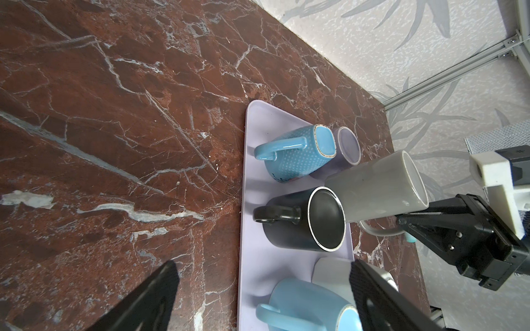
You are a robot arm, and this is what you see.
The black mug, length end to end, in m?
0.120 metres
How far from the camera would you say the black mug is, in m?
0.234 metres
